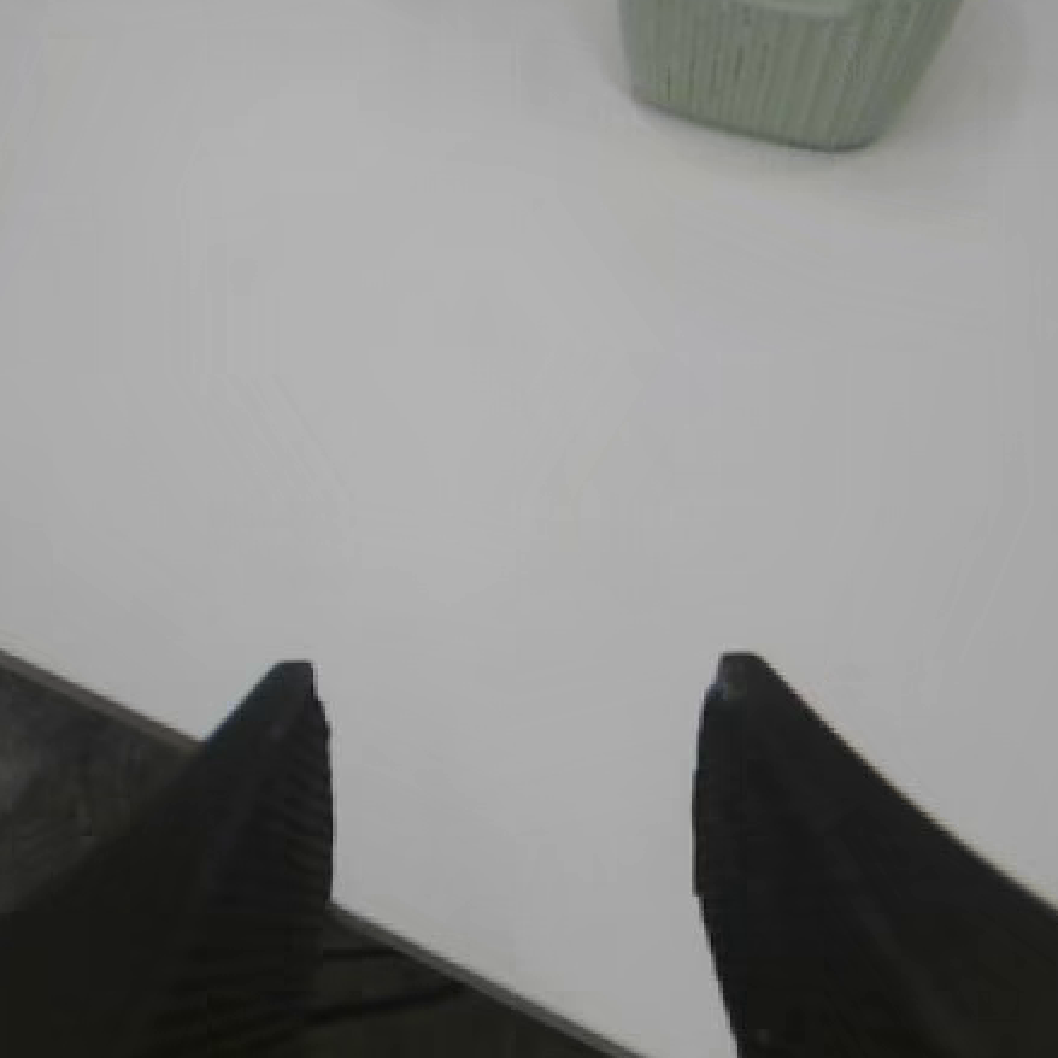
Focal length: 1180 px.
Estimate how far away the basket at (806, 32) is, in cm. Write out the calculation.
Real size ≈ 13.6 cm
Opposite edges: (622, 31), (945, 31)
Size in the image = 945 − 622 = 323 px
Depth = focal length × real size / size in the image = 1180 × 13.6 / 323 = 49.7 cm
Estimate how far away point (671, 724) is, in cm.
36.7
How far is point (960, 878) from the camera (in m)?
0.079
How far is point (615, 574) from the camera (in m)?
0.399
